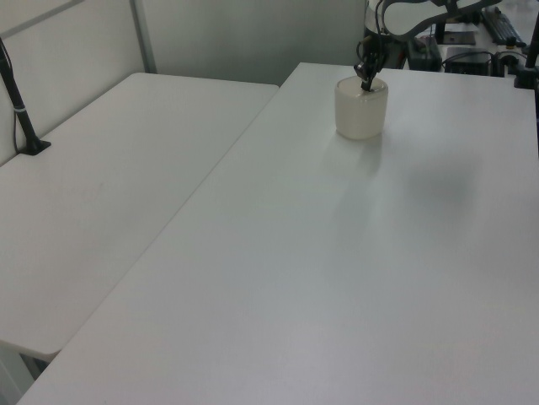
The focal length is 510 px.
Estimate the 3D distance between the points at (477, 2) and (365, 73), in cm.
37.0
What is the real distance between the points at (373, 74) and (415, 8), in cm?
31.7
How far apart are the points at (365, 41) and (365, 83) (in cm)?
12.7
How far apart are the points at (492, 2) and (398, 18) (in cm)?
17.8
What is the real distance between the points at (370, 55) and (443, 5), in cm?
28.4
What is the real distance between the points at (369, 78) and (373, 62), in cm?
5.2
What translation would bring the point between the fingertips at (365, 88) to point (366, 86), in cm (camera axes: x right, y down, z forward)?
-0.1, -0.1, -1.7
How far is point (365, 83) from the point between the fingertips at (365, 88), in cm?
2.8
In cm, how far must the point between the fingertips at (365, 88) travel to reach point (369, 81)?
3.3
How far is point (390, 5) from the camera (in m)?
1.057
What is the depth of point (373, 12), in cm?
118.4
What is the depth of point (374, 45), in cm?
124.0
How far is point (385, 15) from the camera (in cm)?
107.2
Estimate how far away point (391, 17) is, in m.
1.060
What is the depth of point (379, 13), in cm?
117.5
